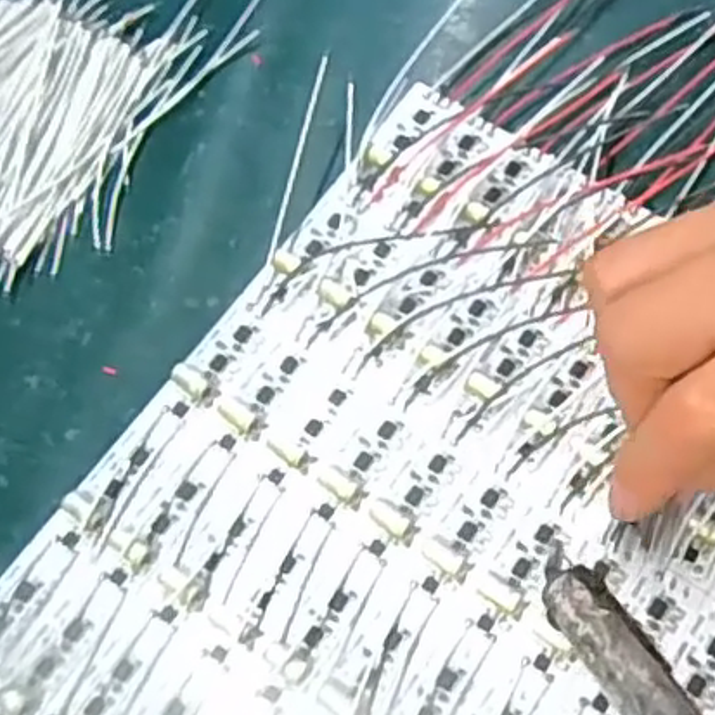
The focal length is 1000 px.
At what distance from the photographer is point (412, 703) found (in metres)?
0.257

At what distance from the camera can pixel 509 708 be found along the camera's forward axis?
0.254 meters

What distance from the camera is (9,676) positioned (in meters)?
0.274

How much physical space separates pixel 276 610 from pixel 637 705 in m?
0.111

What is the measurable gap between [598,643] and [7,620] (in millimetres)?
162

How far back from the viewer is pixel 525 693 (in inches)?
10.06

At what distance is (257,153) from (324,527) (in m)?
0.128

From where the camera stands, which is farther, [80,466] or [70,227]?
[70,227]

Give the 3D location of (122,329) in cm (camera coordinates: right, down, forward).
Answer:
(-7.0, -0.8, 31.2)

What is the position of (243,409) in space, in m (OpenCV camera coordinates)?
(-0.032, 0.015, 0.294)

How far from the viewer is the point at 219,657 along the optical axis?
26.9cm

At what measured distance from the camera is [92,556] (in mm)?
281

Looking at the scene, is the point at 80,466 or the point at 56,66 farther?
the point at 56,66

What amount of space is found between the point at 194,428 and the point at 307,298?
0.165ft

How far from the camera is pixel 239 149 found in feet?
1.093

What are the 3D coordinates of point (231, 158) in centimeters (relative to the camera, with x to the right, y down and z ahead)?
(-4.0, -6.5, 33.2)

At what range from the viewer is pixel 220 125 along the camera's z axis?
1.106 ft

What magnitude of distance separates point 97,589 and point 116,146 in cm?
14.4

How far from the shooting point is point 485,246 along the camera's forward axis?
30.1cm

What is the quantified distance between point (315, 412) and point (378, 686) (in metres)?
0.078
